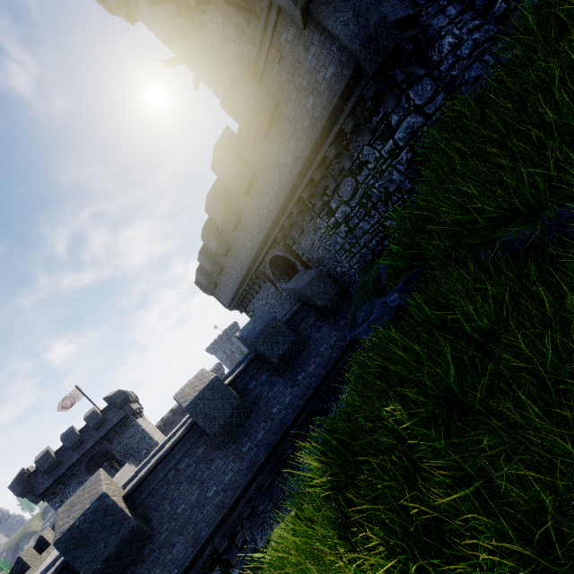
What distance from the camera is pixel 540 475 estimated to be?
2.43 metres

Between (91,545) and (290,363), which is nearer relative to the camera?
(91,545)

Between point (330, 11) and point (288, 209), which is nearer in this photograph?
point (330, 11)

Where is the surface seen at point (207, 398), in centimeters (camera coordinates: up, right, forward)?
(-353, -251, 909)

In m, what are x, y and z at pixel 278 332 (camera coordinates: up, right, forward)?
(-1.68, -0.32, 10.65)

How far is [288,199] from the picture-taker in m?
11.1

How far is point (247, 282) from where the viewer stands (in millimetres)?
18547

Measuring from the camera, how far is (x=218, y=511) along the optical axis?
8.59 meters

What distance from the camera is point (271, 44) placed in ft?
25.0

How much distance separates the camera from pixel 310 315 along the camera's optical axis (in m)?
11.9

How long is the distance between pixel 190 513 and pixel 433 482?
8.06 meters

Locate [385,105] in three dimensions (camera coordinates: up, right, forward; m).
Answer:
(4.52, 2.44, 7.14)

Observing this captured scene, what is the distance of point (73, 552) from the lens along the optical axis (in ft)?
22.8

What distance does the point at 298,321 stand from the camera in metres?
11.6

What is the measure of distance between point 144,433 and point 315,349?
31076mm

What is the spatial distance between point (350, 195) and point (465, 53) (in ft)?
14.2

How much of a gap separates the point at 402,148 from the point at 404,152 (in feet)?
0.42

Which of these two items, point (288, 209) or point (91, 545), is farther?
point (288, 209)

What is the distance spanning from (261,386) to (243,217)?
307 inches

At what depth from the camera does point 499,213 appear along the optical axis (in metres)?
4.02

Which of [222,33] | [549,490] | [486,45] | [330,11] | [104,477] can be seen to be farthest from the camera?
[222,33]

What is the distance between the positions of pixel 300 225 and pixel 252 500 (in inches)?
400

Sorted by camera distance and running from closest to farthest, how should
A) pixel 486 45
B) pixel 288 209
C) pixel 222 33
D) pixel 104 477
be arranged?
pixel 486 45 → pixel 104 477 → pixel 288 209 → pixel 222 33
